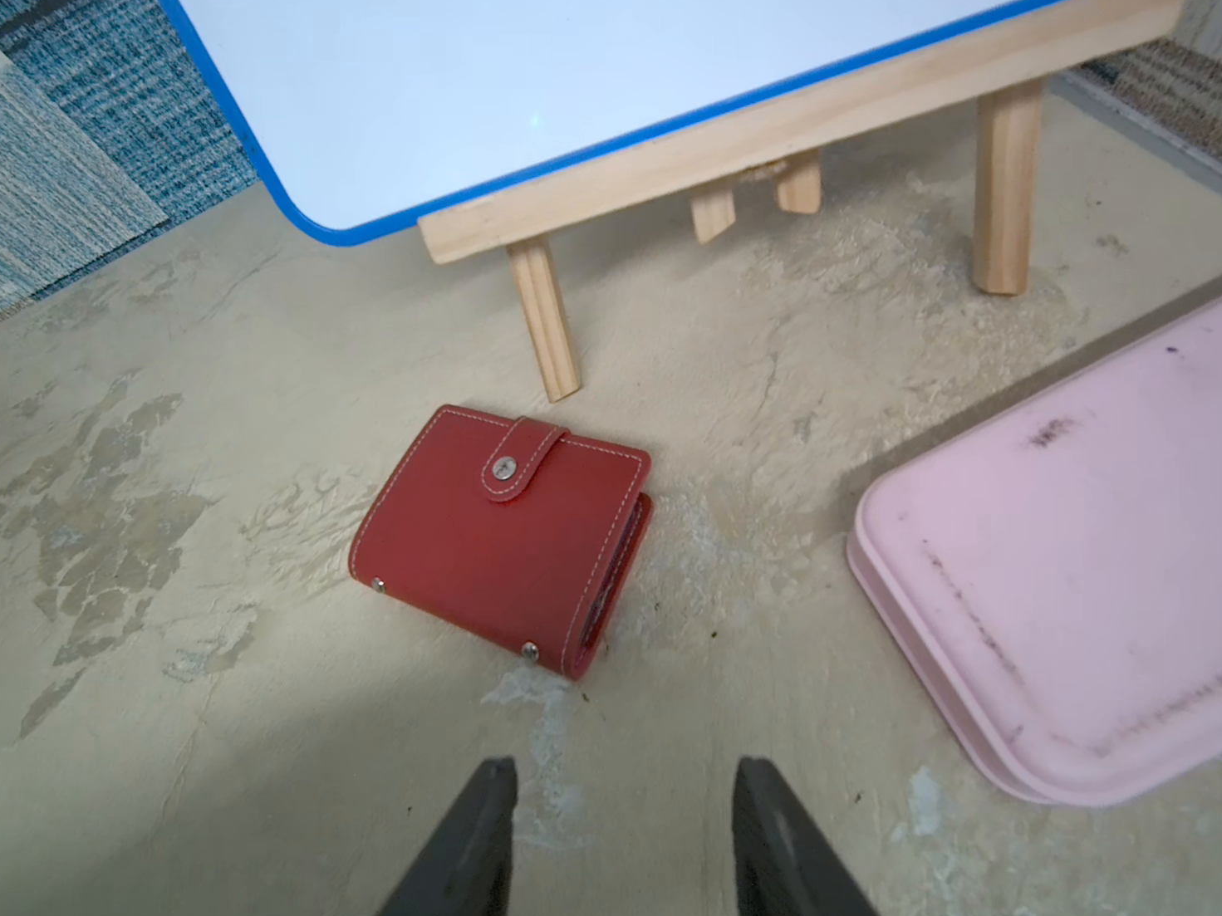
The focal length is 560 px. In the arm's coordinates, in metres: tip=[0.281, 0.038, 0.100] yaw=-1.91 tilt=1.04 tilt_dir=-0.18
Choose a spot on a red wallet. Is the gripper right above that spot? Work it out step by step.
Red wallet: pixel (499, 534)
Going straight down, the gripper lands at: (702, 818)
Offset right in the image ≈ -0.067 m
Offset up in the image ≈ 0.085 m
Image right, in the arm's axes = (cos(yaw), sin(yaw)) = (cos(-1.91), sin(-1.91)) = (-0.333, -0.943)
Image up, in the arm's axes = (-sin(yaw), cos(yaw)) = (0.943, -0.333)
Move = offset right × image right + offset up × image up = -0.067 × (-0.333, -0.943) + 0.085 × (0.943, -0.333) = (0.102, 0.035) m
Goal = tip + move = (0.281, 0.038) + (0.102, 0.035) = (0.383, 0.073) m
Distance to move = √(0.102² + 0.035²) = 0.108 m
Lined up (within 0.02 m)? 0.108 ≥ 0.02, so no
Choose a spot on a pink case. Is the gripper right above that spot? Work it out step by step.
Pink case: pixel (1172, 543)
Going straight down, the gripper lands at: (702, 818)
Offset right in the image ≈ 0.129 m
Offset up in the image ≈ 0.055 m
Image right, in the arm's axes = (cos(yaw), sin(yaw)) = (cos(-1.91), sin(-1.91)) = (-0.333, -0.943)
Image up, in the arm's axes = (-sin(yaw), cos(yaw)) = (0.943, -0.333)
Move = offset right × image right + offset up × image up = 0.129 × (-0.333, -0.943) + 0.055 × (0.943, -0.333) = (0.009, -0.140) m
Goal = tip + move = (0.281, 0.038) + (0.009, -0.140) = (0.290, -0.102) m
Distance to move = √(0.009² + (-0.140)²) = 0.140 m
Lined up (within 0.02 m)? 0.140 ≥ 0.02, so no
